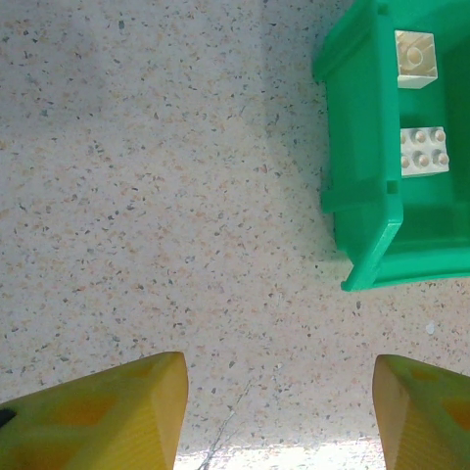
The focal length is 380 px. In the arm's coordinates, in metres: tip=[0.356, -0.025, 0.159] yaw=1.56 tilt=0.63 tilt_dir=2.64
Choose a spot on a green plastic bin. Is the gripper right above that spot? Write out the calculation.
Green plastic bin: at (466, 220)
Spot straight below the gripper: (200, 307)
Error right in the image ≈ 0.189 m
Error up in the image ≈ 0.059 m
Image right, in the arm's axes = (cos(yaw), sin(yaw)) = (cos(1.56), sin(1.56)) = (0.011, 1.000)
Image up, in the arm's axes = (-sin(yaw), cos(yaw)) = (-1.000, 0.011)
Move = error right × image right + error up × image up = 0.189 × (0.011, 1.000) + 0.059 × (-1.000, 0.011) = (-0.057, 0.190) m
Target = tip + move = (0.356, -0.025) + (-0.057, 0.190) = (0.299, 0.165) m
Distance to move = √((-0.057)² + 0.190²) = 0.198 m
Lined up (within 0.02 m)? 0.198 ≥ 0.02, so no
